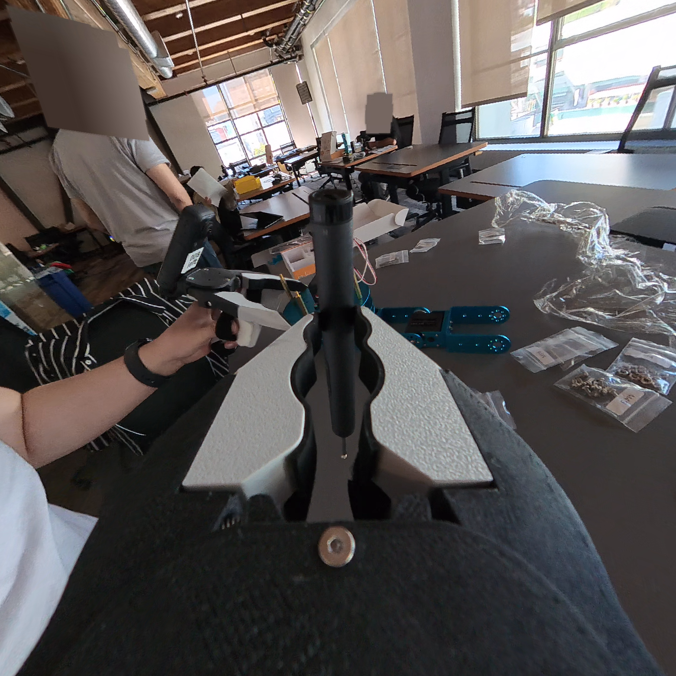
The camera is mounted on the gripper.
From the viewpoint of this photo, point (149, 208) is 55.4 inches away.
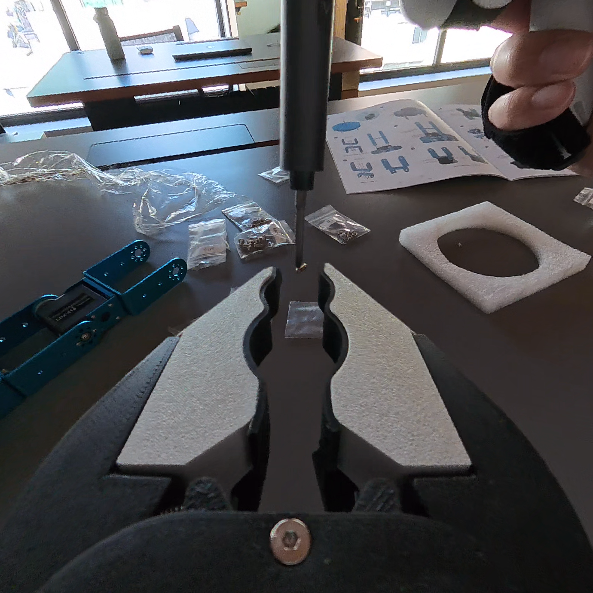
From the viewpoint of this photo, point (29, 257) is 14.2 inches away.
